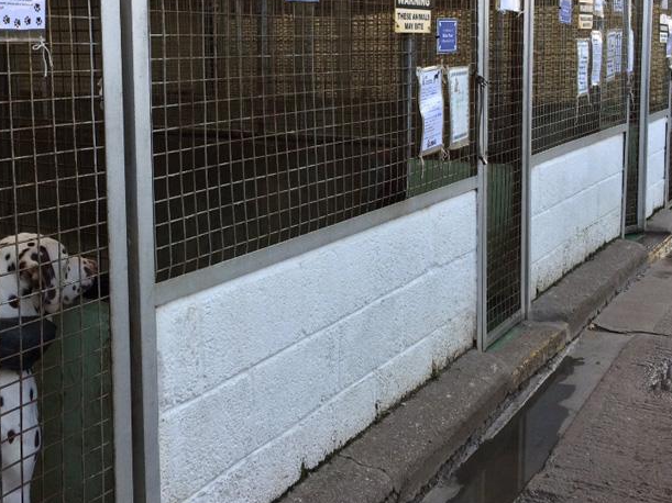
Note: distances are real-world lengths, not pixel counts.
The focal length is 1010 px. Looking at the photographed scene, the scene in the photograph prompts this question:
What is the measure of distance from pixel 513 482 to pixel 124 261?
256 centimetres

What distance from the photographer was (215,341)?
3.55 metres

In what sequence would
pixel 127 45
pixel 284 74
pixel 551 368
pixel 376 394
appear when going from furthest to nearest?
pixel 551 368, pixel 376 394, pixel 284 74, pixel 127 45

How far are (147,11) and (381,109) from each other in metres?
1.92

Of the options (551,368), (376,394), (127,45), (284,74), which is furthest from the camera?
(551,368)

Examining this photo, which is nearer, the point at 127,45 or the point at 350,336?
the point at 127,45

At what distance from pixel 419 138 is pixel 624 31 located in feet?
15.9

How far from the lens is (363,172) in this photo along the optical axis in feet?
15.3

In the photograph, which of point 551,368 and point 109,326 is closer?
point 109,326

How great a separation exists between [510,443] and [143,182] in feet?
9.67

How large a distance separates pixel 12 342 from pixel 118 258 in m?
0.42

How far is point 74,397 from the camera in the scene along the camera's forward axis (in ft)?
10.7

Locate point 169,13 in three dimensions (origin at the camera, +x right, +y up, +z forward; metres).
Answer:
(-0.56, 0.80, 3.38)

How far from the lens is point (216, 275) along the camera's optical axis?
352 cm

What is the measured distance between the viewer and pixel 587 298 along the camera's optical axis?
7.53m

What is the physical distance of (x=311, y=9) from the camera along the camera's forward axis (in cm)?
416

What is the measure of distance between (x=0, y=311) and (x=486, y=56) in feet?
12.0

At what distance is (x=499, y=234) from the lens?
6.49 meters

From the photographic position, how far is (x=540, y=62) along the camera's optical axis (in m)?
7.12

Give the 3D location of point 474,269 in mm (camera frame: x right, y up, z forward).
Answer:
(808, -106, 5970)

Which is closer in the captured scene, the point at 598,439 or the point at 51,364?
the point at 51,364

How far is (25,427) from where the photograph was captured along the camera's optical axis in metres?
3.01

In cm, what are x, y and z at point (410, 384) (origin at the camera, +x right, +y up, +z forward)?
(38, -69, 523)
